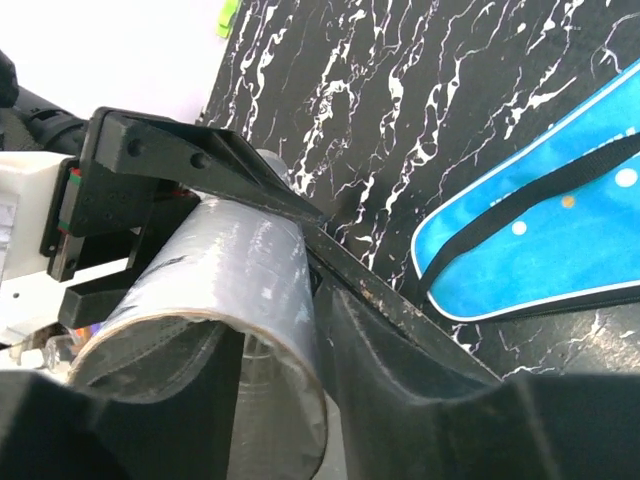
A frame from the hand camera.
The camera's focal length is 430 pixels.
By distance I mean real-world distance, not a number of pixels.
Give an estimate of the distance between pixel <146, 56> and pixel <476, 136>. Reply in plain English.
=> The distance separating pixel <146, 56> and pixel <476, 136> is roughly 50.8 cm.
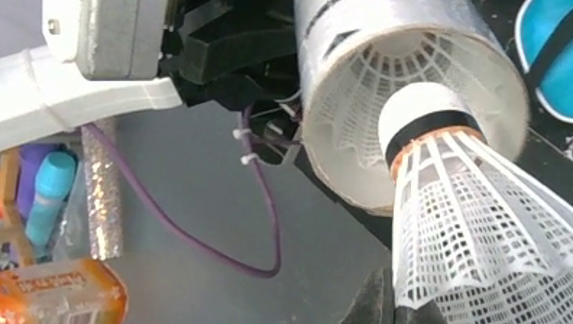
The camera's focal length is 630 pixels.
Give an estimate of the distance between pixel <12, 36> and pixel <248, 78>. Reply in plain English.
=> The distance separating pixel <12, 36> and pixel <248, 78> is roughly 55.2 cm.
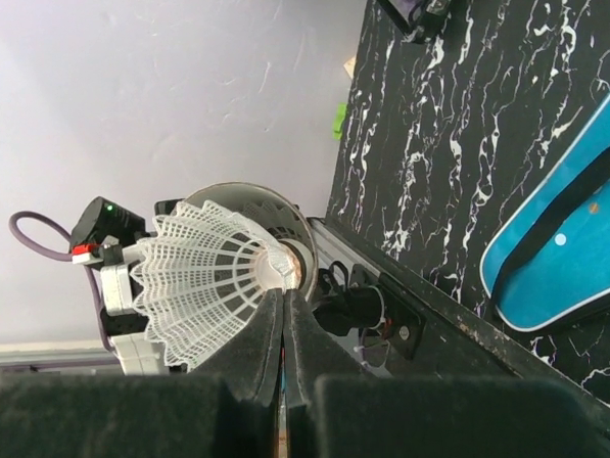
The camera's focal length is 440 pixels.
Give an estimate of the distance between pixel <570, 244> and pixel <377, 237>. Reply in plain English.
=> The distance separating pixel <570, 244> and pixel <377, 237> is roughly 33.9 cm.
